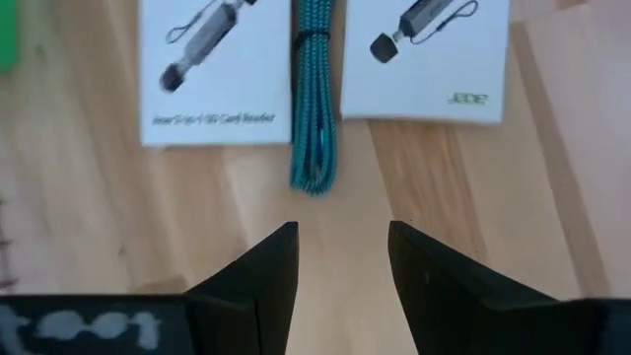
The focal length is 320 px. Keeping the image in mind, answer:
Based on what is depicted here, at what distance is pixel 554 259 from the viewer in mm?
180

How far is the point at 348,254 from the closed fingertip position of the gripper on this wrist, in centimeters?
8.2

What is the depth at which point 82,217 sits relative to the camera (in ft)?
0.65

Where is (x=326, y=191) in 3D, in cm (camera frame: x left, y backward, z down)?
(-0.5, -17.5, 0.6)

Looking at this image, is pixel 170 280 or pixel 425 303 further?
pixel 170 280

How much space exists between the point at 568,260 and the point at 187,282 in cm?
22.3

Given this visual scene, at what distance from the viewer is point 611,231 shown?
17.8 centimetres

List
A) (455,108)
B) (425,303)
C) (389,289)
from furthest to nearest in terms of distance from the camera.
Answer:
(389,289), (455,108), (425,303)

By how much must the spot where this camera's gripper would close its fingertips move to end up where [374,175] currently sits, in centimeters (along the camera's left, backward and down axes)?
(-2.2, -7.6, -2.2)

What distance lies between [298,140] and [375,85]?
5.0 cm

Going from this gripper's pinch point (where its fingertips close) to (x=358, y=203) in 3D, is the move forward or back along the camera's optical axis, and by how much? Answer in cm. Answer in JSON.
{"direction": "forward", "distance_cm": 7.7}

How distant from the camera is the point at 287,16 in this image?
0.17 meters

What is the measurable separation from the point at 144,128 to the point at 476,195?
0.19 m

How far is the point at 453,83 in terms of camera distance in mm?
166

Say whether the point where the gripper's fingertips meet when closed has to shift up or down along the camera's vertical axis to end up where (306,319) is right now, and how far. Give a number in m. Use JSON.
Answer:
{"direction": "down", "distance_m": 0.064}

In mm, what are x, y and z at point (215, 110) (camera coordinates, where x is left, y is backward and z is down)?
(56, -174, -38)

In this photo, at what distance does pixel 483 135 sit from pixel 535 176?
0.122 ft

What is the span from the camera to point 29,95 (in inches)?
7.79

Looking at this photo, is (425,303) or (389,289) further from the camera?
(389,289)

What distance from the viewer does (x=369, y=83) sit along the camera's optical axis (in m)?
0.17

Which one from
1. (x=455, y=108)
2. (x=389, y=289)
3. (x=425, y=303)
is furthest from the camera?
(x=389, y=289)

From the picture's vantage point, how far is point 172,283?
0.20 metres

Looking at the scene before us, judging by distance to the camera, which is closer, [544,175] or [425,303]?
[425,303]

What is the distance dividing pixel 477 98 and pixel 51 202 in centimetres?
25.9

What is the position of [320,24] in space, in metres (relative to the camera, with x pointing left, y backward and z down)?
(-0.002, -0.170, -0.083)

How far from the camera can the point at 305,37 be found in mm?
169

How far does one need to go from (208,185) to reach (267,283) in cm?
13.9
